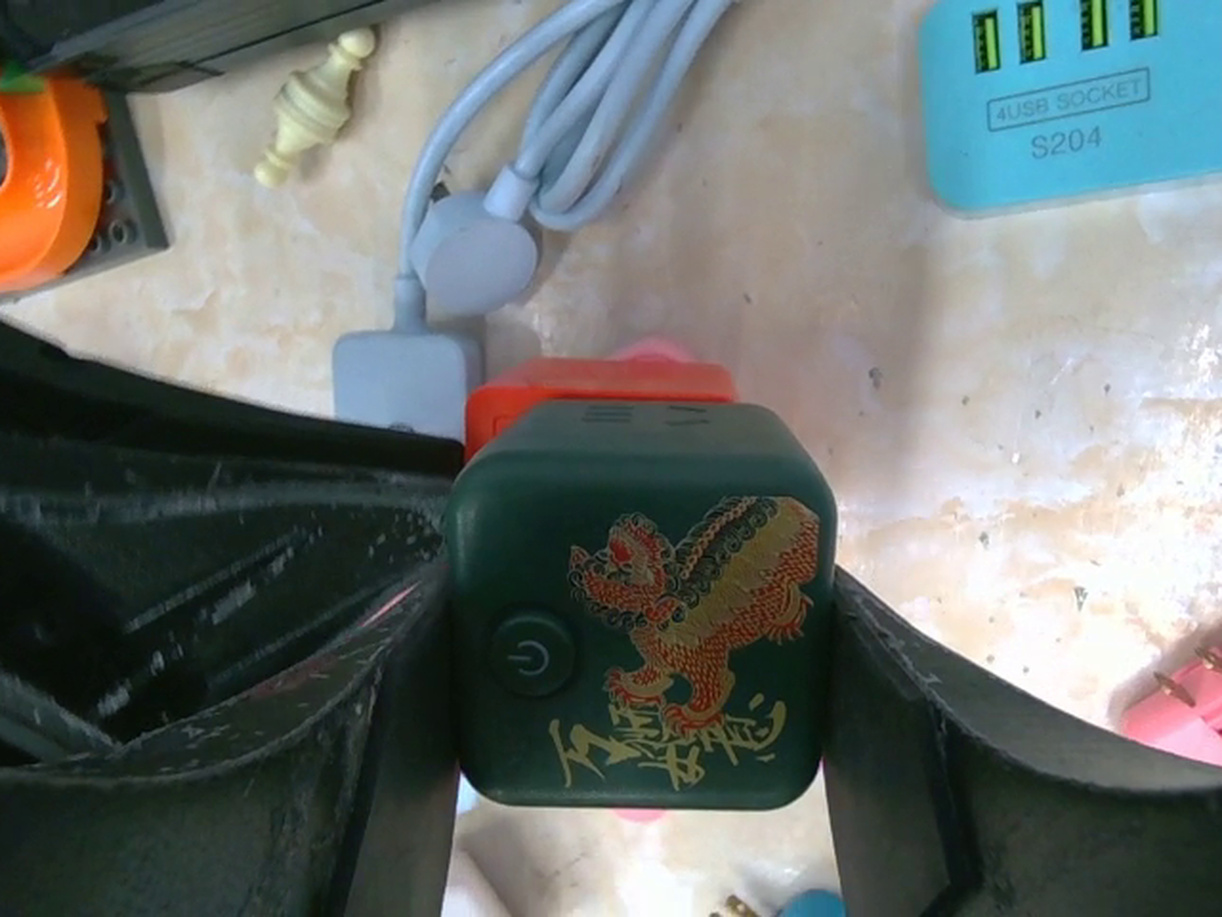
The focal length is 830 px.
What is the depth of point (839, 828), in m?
0.117
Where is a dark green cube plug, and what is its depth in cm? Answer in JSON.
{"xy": [640, 631], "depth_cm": 11.8}
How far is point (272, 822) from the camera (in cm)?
6.3
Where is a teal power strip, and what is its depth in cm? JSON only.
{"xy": [1198, 86], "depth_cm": 17.3}
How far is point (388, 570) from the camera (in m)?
0.167
